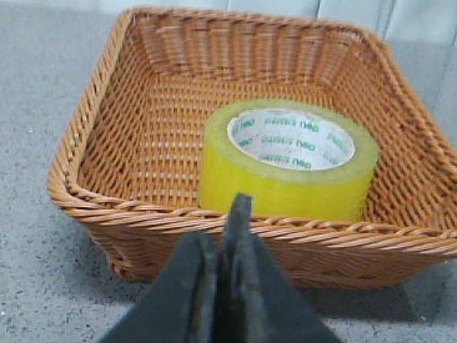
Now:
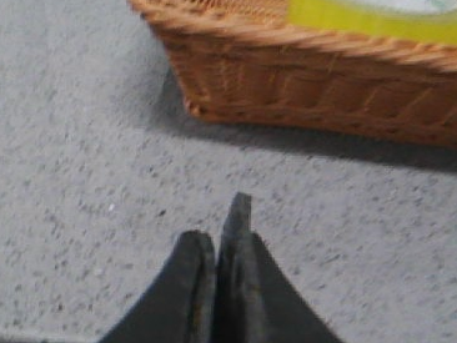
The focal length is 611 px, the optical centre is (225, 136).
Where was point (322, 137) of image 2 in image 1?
hidden
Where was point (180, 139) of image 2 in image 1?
[103, 305]
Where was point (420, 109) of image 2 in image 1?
[317, 266]
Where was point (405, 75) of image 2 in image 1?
[298, 250]
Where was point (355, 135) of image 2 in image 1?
hidden
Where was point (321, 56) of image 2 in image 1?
hidden
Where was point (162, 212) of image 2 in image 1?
out of view
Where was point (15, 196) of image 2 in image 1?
out of view
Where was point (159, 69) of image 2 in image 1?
hidden
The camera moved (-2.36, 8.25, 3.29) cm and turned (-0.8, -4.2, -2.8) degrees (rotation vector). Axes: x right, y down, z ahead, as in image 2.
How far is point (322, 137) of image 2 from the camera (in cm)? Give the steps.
Same point in image 1: hidden, so can't triangulate
Estimated depth: about 32.2 cm
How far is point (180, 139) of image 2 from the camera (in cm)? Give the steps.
Same point in image 1: (103, 305)
Lens distortion: small
With the camera's turn undone = (103, 305) rotated by (0.8, 4.2, 2.8) degrees = (142, 289)
Disparity in y = 289 - 139 = 150 px
Pixels from centre = 289 - 136 = 153 px
Depth = (focal length * move down - pixels from centre * move ahead) / disparity = (611 * 8.25 - 153 * 3.29) / 150 = (5040.75 - 503.37) / 150 = 4537.38 / 150 = 30.2 cm
